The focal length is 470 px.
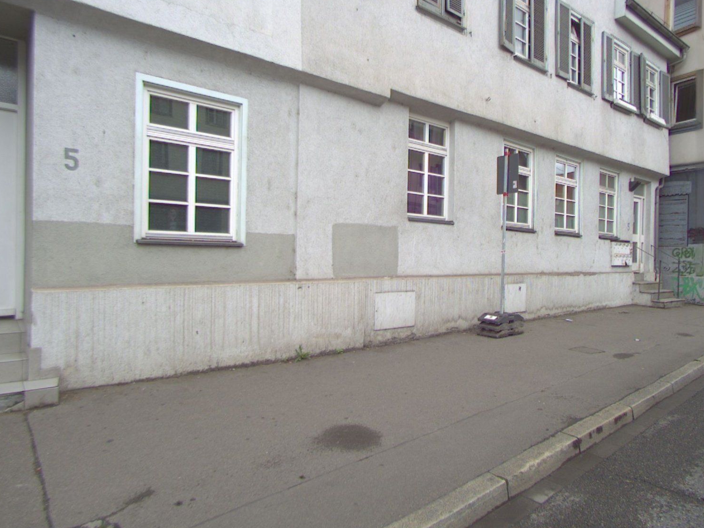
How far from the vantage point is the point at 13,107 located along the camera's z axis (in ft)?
16.5

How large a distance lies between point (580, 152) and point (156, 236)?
9340mm

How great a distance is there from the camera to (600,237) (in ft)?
36.8

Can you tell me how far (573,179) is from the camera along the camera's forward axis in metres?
10.5

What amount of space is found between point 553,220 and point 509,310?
3.06 m

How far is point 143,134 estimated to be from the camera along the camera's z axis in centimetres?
504

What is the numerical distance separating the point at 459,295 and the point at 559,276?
3.29m

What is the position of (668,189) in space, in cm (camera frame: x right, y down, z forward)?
(957, -218, 1384)

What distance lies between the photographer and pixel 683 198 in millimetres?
13541

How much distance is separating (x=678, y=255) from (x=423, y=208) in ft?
34.2

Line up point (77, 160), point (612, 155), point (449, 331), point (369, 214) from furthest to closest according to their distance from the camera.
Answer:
point (612, 155), point (449, 331), point (369, 214), point (77, 160)

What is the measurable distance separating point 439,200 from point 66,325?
229 inches

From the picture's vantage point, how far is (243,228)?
5.68 m

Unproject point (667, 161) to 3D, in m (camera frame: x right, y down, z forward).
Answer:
(8.93, -2.80, 12.94)

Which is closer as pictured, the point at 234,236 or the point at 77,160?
the point at 77,160

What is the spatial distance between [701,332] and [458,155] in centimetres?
533

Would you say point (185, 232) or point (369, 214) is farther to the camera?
point (369, 214)

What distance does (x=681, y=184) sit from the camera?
1351 centimetres

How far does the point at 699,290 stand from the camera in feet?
43.1

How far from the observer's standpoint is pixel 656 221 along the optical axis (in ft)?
43.2

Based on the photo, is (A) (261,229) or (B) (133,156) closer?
(B) (133,156)

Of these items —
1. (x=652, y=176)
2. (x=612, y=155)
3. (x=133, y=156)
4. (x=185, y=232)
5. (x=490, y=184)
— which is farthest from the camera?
(x=652, y=176)

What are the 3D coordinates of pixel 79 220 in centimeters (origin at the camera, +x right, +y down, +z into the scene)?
(-263, -41, 466)
